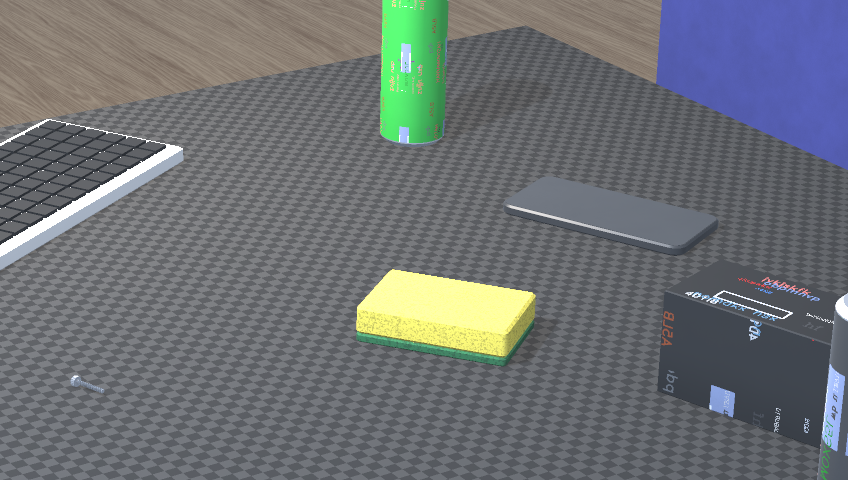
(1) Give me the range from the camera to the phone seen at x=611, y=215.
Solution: I'd say 181 centimetres.
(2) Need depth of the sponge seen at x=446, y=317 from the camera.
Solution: Depth: 159 centimetres.
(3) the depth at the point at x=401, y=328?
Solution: 160 centimetres, roughly.
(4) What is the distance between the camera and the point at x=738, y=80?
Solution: That's 229 centimetres.
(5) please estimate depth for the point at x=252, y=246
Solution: That's 176 centimetres.
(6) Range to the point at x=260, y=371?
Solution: Roughly 157 centimetres from the viewpoint.
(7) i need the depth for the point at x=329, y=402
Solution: Approximately 153 centimetres.
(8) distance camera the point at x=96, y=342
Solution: Roughly 160 centimetres from the viewpoint.
